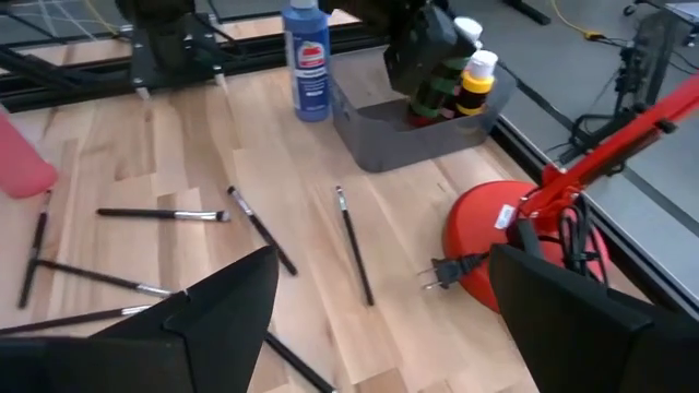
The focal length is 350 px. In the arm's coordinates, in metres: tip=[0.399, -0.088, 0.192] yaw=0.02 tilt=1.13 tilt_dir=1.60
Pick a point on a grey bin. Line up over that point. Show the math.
Grey bin: at (421, 133)
Where the gripper would land: below the image
Offset right in the image ~ 0.057 m
Offset up in the image ~ 0.260 m
Image right, in the arm's axes = (cos(yaw), sin(yaw)) = (cos(0.02), sin(0.02)) = (1.000, 0.020)
Image up, in the arm's axes = (-sin(yaw), cos(yaw)) = (-0.020, 1.000)
Move = offset right * image right + offset up * image up = 0.057 * (1.000, 0.020) + 0.260 * (-0.020, 1.000) = (0.052, 0.261) m
Target = tip + move = (0.399, -0.088) + (0.052, 0.261) = (0.451, 0.173) m
Distance to move = sqrt(0.052**2 + 0.261**2) = 0.266 m
Already lined up (within 0.02 m)? 0.266 >= 0.02, so no
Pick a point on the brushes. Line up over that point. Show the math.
Brushes: at (355, 246)
Where the gripper would land: below the image
Offset right in the image ~ -0.015 m
Offset up in the image ~ 0.141 m
Image right, in the arm's axes = (cos(yaw), sin(yaw)) = (cos(0.02), sin(0.02)) = (1.000, 0.020)
Image up, in the arm's axes = (-sin(yaw), cos(yaw)) = (-0.020, 1.000)
Move = offset right * image right + offset up * image up = -0.015 * (1.000, 0.020) + 0.141 * (-0.020, 1.000) = (-0.018, 0.141) m
Target = tip + move = (0.399, -0.088) + (-0.018, 0.141) = (0.381, 0.053) m
Distance to move = sqrt((-0.018)**2 + 0.141**2) = 0.142 m
Already lined up (within 0.02 m)? 0.142 >= 0.02, so no
